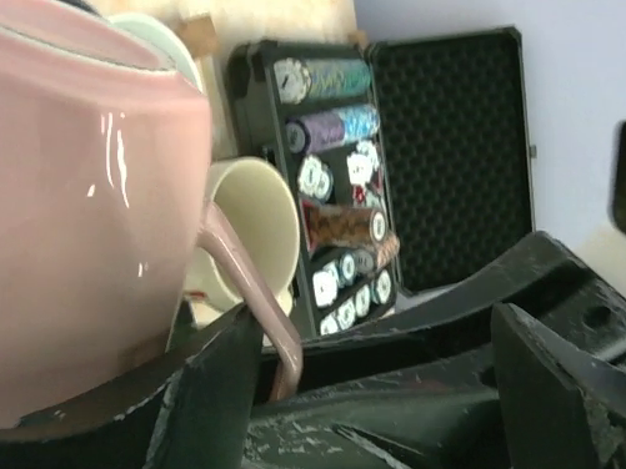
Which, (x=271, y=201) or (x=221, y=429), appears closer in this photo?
(x=221, y=429)

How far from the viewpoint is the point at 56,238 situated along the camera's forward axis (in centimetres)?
10.6

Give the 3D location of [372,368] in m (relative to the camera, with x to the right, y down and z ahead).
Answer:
(0.018, 0.040, 0.160)

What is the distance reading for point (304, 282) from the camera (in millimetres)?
530

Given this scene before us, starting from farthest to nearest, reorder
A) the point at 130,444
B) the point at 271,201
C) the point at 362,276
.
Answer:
the point at 362,276, the point at 271,201, the point at 130,444

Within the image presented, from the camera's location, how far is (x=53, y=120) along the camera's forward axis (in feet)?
0.324

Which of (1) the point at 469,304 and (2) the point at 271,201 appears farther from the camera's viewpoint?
(2) the point at 271,201

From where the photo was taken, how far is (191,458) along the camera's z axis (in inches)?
3.65

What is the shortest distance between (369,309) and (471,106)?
297 mm

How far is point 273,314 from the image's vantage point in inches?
5.62

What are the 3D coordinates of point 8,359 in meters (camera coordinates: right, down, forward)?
(-0.058, 0.024, 0.111)

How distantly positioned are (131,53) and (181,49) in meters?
0.261

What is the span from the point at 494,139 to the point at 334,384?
620 mm

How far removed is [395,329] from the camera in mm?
167

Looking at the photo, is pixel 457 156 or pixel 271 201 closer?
pixel 271 201

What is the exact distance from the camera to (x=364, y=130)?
2.021 feet

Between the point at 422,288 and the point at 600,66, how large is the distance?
370 mm

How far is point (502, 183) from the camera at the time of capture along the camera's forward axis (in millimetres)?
719

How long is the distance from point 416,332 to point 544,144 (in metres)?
0.636

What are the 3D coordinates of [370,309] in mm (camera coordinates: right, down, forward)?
(73, 94, 668)

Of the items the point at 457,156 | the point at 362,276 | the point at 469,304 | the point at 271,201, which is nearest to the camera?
the point at 469,304

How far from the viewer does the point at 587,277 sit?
16.2 cm

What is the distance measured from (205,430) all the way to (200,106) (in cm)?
6.5
